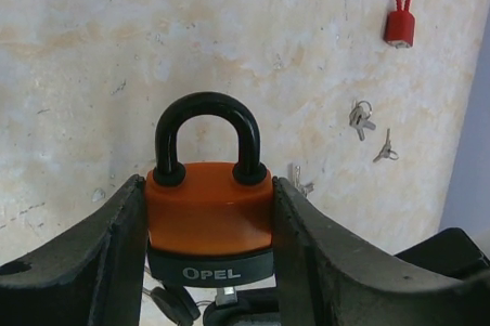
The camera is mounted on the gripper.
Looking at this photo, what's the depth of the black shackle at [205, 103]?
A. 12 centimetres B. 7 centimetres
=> A
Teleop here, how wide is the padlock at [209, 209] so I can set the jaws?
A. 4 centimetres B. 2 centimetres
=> A
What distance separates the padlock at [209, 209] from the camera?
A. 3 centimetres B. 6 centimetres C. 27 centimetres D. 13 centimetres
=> D
